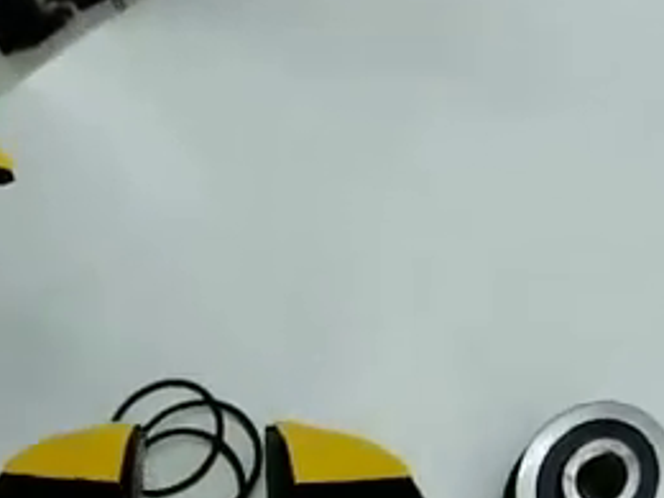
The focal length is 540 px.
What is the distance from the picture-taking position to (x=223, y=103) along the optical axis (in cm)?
29.7

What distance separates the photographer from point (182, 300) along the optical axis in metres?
0.20

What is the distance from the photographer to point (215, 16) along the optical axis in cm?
39.7

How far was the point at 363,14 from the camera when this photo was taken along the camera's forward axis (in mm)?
325

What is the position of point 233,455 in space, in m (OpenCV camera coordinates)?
(-0.027, 0.064, 0.156)

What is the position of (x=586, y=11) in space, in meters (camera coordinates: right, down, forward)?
(0.150, -0.122, 0.260)

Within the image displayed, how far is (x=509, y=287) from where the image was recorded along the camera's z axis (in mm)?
172

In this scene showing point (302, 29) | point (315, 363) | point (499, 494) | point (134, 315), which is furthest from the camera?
point (302, 29)

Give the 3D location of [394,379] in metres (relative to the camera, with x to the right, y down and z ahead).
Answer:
(0.020, 0.040, 0.163)

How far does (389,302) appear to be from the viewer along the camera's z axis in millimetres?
182

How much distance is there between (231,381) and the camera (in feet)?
0.58

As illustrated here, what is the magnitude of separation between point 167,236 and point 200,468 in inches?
4.46

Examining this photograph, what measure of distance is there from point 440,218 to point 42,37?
12.023 feet

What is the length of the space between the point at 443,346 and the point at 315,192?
0.09 m

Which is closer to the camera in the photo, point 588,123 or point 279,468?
point 279,468

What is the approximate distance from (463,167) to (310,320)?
0.284 feet

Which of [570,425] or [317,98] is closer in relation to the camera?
[570,425]

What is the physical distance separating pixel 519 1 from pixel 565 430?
0.834 ft

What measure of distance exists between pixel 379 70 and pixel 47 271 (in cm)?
20.1

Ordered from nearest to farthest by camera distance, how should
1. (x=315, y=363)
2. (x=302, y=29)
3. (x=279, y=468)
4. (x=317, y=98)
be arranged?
(x=279, y=468) → (x=315, y=363) → (x=317, y=98) → (x=302, y=29)

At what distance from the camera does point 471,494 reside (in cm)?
13.3

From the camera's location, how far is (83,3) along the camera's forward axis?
3000 millimetres

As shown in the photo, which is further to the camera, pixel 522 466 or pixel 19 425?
pixel 19 425
